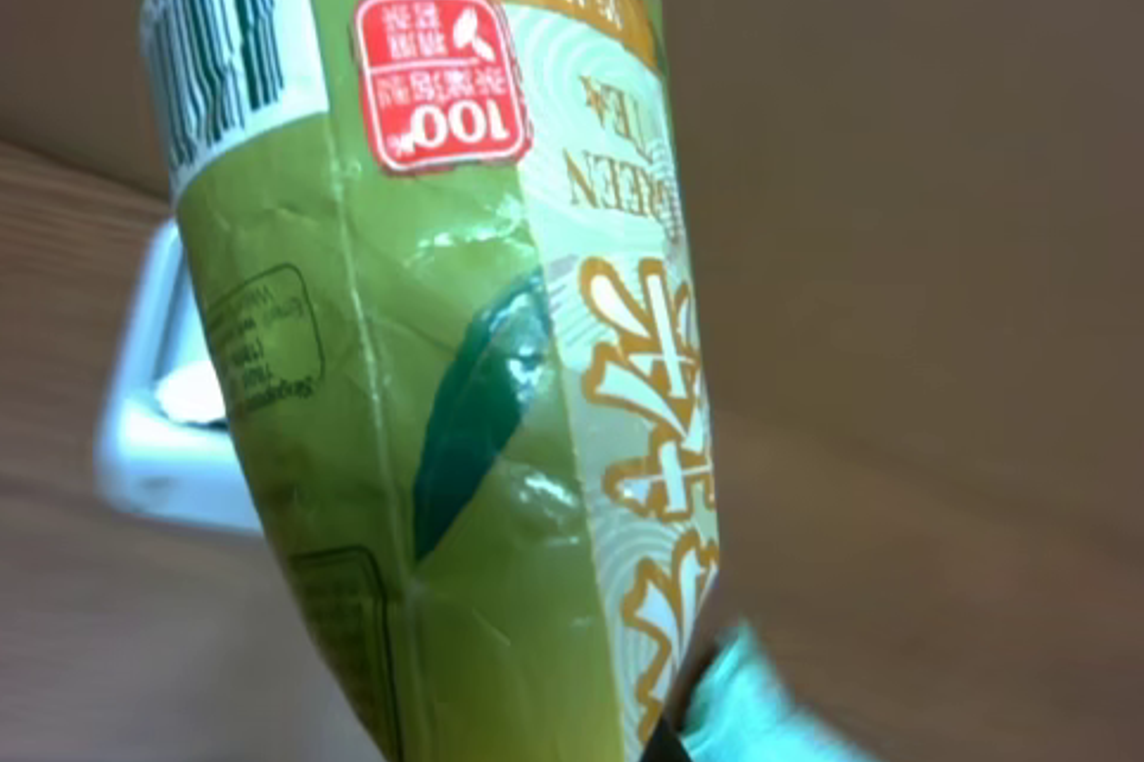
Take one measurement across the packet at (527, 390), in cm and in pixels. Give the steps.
Real size ~ 4.8 cm
Endpoints: (231, 425), (701, 370)
Size in the image = sqrt((701 - 231)**2 + (425 - 370)**2) = 473 px
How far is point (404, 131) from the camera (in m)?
0.07
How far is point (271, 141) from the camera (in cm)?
7.1
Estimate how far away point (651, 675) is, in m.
0.07
